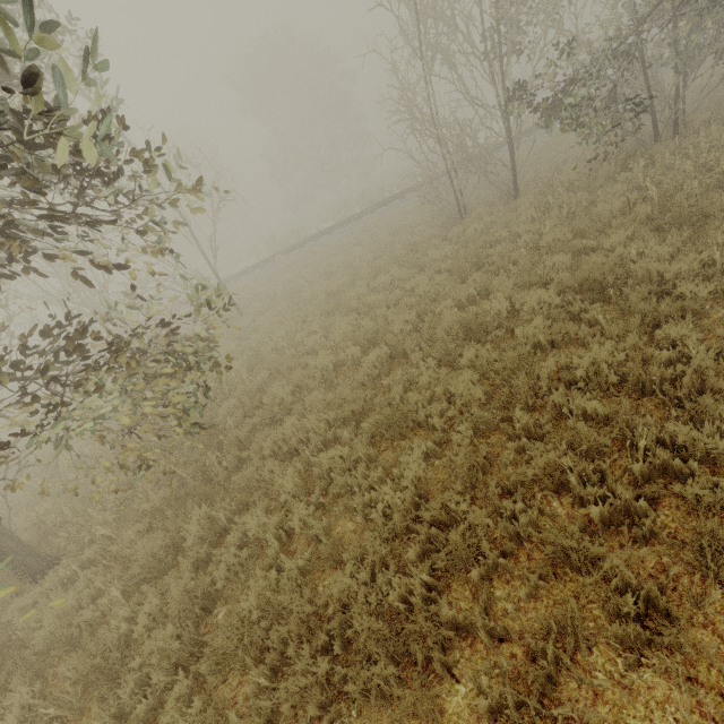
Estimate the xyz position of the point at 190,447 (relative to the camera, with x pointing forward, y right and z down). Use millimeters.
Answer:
(8211, -3887, 1937)

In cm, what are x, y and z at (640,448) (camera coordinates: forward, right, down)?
(365, 281, 87)

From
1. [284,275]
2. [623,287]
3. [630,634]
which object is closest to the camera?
[630,634]

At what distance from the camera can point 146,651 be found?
401 centimetres

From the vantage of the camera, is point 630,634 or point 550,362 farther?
point 550,362

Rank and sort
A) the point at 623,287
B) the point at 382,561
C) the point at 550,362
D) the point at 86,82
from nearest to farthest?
the point at 86,82
the point at 382,561
the point at 550,362
the point at 623,287

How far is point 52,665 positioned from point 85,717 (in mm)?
1300

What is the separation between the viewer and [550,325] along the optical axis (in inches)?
238

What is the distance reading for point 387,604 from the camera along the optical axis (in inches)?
135

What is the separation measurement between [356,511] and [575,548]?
8.42 ft

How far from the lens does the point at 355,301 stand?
10.9m

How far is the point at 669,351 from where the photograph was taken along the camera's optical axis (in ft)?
15.8

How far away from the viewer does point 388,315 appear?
892 centimetres

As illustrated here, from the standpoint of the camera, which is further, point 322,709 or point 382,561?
point 382,561

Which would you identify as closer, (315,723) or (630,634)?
(630,634)

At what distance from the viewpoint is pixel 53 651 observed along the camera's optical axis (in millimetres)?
5090

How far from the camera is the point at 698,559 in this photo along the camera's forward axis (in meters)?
2.79

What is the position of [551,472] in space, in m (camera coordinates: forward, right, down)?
(3.89, 2.04, 1.19)

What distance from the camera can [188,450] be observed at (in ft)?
27.4

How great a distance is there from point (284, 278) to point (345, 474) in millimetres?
15388

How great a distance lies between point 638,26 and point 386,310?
29.8 ft
